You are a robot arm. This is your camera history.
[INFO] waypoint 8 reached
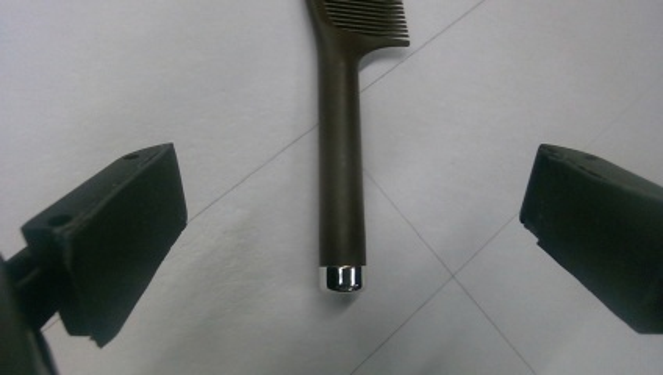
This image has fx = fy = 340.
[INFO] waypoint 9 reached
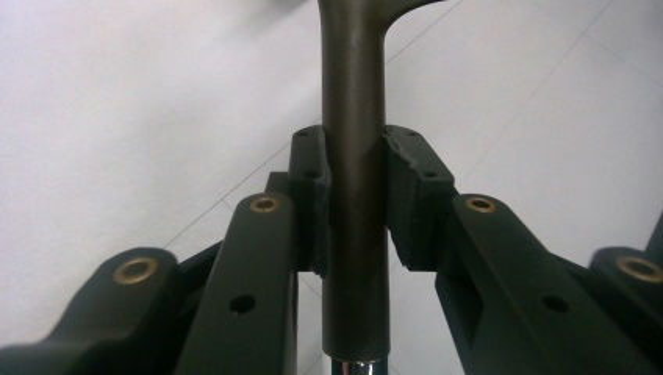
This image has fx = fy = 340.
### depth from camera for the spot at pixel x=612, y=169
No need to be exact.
228 mm

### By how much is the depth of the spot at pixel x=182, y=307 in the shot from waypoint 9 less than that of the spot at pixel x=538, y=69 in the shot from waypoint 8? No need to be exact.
110 mm

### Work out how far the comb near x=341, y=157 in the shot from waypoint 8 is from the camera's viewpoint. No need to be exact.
144 mm

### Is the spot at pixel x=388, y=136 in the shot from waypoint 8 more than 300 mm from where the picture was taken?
no

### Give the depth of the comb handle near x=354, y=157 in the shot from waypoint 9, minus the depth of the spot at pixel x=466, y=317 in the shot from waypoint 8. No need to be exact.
-54 mm

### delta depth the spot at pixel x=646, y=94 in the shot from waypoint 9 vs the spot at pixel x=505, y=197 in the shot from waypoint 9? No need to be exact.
53 mm

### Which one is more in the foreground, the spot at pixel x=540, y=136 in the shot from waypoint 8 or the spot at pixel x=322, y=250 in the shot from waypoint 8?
the spot at pixel x=322, y=250 in the shot from waypoint 8

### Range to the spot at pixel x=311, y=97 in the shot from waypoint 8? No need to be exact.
160 mm

